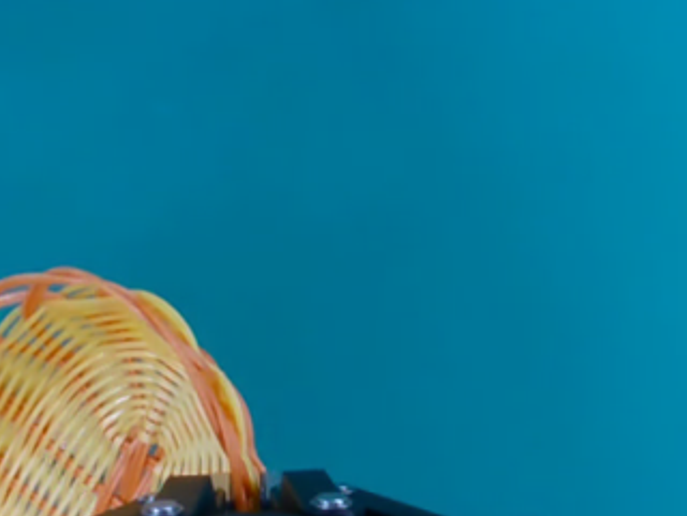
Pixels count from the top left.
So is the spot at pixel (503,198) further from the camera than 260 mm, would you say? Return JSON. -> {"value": true}
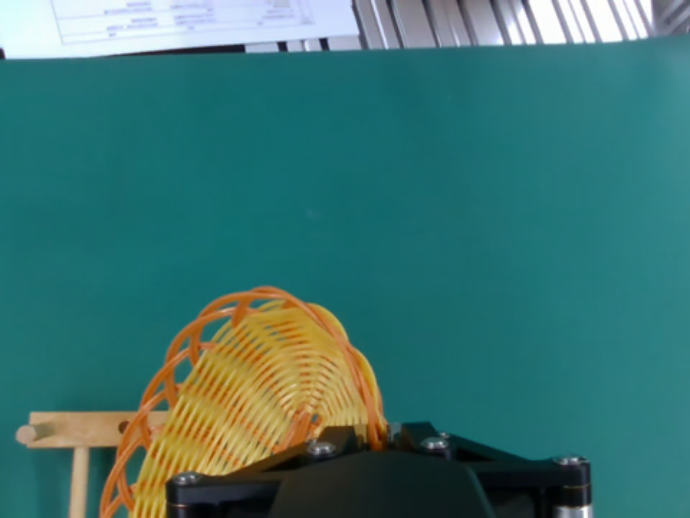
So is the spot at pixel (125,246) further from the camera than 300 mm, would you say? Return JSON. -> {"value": true}
